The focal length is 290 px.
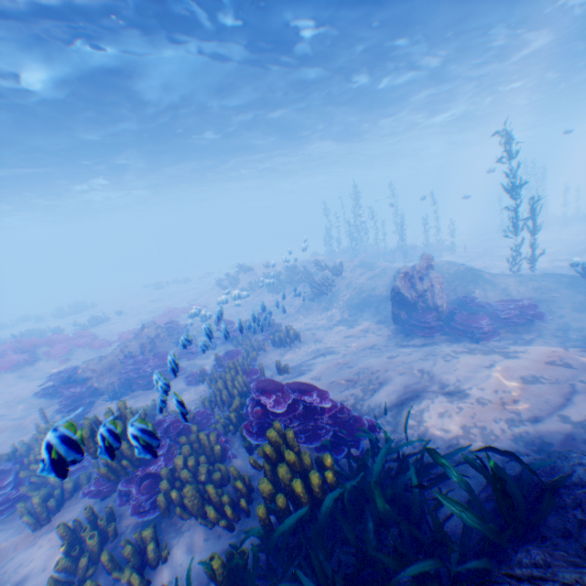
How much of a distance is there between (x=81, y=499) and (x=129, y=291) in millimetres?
40242

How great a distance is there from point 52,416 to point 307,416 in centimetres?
1060

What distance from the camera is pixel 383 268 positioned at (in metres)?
17.6

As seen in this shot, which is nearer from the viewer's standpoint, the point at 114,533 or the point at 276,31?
the point at 114,533

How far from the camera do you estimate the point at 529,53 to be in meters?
18.2

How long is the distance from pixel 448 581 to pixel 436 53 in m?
21.6

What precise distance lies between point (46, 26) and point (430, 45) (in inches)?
654

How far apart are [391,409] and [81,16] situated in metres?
14.7

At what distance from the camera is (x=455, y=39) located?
590 inches

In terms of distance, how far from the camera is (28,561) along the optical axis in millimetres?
5355

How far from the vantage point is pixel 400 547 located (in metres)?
3.18

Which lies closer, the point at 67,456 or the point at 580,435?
the point at 67,456

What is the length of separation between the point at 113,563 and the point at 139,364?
7.68 m

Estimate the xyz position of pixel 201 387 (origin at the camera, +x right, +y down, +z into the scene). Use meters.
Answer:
(-3.27, 3.40, 10.52)

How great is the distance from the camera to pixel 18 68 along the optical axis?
1127 cm

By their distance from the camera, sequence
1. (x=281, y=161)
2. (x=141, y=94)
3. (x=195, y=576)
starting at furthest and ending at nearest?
(x=281, y=161) → (x=141, y=94) → (x=195, y=576)

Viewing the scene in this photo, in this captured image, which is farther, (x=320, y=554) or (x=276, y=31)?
(x=276, y=31)

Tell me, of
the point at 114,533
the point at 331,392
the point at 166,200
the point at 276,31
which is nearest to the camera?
the point at 114,533

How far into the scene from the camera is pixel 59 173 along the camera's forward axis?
81.6 feet

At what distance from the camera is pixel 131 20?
9969mm

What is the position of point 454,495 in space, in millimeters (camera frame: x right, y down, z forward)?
(2097, 2632, 3803)

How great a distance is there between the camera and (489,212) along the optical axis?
213ft

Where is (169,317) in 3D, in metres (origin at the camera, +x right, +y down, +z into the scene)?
(-8.71, 1.72, 20.72)
